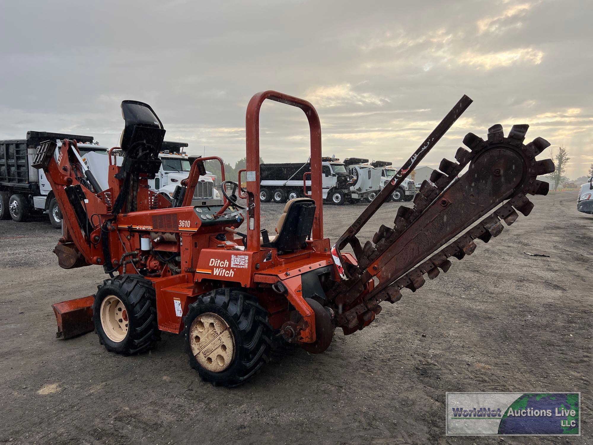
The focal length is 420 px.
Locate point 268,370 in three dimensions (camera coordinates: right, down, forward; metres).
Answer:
(-0.28, 1.51, 4.27)

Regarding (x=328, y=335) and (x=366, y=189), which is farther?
(x=366, y=189)

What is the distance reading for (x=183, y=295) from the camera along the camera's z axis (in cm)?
433

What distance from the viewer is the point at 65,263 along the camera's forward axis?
237 inches

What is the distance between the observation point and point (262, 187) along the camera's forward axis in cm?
3114

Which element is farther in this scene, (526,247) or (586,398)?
(526,247)

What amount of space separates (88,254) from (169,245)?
1.40 meters

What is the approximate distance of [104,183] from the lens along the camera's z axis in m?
13.9

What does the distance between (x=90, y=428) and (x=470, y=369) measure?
3.57 m

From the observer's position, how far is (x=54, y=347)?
490cm

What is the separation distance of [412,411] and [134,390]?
2515 millimetres

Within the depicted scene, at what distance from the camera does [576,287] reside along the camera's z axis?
295 inches

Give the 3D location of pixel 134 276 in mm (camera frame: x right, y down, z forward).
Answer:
(-1865, 618, 4801)

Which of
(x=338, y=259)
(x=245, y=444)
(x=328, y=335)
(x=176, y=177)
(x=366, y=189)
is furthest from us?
(x=366, y=189)

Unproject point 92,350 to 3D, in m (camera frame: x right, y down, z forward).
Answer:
(-2.36, 1.48, 4.84)

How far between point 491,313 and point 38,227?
15218 millimetres

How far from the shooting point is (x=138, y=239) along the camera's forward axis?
5.56 m

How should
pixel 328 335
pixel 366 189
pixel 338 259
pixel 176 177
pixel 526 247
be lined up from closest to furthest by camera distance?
pixel 328 335, pixel 338 259, pixel 526 247, pixel 176 177, pixel 366 189

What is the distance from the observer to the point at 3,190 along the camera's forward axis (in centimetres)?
1703

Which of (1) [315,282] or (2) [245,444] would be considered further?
(1) [315,282]

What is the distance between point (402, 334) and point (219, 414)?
272cm

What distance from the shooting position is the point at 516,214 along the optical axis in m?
3.24

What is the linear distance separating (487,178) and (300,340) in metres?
2.05
